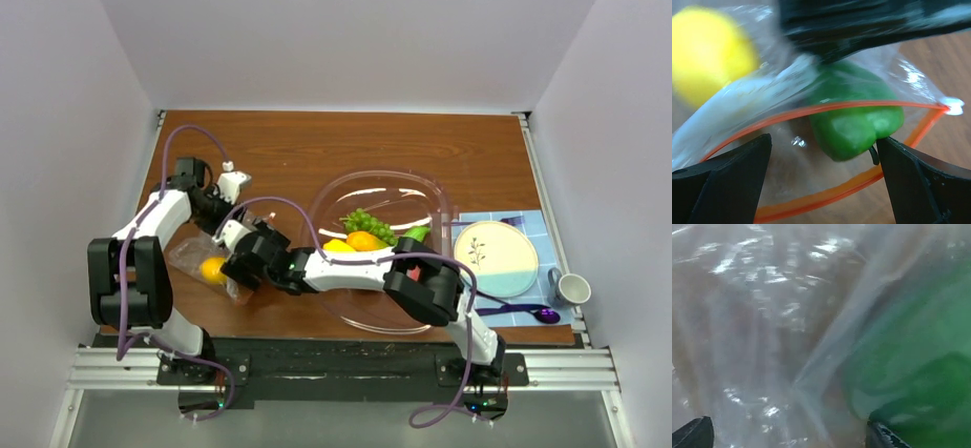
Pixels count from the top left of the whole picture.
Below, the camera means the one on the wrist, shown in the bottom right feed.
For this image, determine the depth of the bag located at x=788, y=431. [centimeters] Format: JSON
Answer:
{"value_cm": 17.6}
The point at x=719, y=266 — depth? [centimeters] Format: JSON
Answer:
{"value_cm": 16.2}
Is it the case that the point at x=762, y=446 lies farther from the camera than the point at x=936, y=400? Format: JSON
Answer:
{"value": true}
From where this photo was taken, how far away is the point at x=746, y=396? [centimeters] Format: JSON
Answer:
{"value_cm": 17.4}
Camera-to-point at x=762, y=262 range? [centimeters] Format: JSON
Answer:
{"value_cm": 16.3}
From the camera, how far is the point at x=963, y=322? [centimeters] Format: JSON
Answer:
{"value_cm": 14.4}
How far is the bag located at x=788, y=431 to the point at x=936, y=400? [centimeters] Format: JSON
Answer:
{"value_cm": 6.6}
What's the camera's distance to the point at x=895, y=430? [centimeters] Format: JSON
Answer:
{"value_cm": 14.9}
